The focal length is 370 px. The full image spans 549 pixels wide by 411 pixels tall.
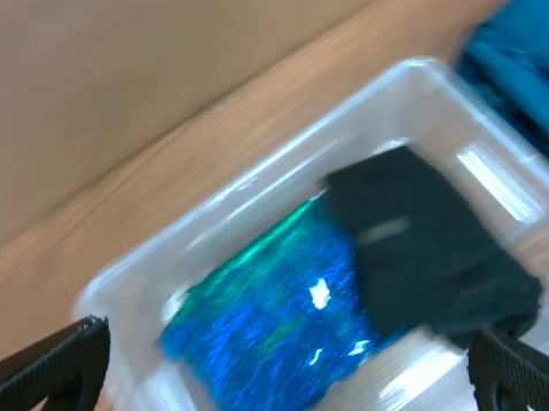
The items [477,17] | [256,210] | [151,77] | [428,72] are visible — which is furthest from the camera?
[477,17]

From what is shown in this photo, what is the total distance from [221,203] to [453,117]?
0.222 m

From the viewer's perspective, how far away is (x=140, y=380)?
1.080ft

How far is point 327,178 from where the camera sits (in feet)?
1.337

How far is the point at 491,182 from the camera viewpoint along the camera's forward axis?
0.334m

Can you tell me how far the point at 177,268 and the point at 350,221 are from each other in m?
0.182

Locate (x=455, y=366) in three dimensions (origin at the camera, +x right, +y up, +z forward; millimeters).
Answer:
(187, -167, 375)

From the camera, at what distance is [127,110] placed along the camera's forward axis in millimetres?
462

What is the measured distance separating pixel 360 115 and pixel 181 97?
0.254 metres

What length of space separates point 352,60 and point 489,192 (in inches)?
10.46

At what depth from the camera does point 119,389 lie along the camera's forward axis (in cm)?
30.6

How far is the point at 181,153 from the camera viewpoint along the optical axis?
0.512 metres

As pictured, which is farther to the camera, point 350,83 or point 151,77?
point 350,83

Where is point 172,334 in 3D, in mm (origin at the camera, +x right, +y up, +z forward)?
(-105, -133, 386)

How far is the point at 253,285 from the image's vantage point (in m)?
0.384

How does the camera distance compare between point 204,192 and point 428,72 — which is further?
point 204,192

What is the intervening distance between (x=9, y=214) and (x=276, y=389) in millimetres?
409

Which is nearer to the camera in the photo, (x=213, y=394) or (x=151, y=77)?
(x=213, y=394)

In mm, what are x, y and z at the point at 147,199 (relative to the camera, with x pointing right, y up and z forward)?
(-169, 8, 502)

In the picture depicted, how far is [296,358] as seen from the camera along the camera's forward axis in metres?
0.351

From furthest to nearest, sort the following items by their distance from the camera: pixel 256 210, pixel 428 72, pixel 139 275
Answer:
pixel 256 210
pixel 139 275
pixel 428 72

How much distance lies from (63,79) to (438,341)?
47.5 centimetres

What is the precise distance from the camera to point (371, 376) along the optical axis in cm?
38.7
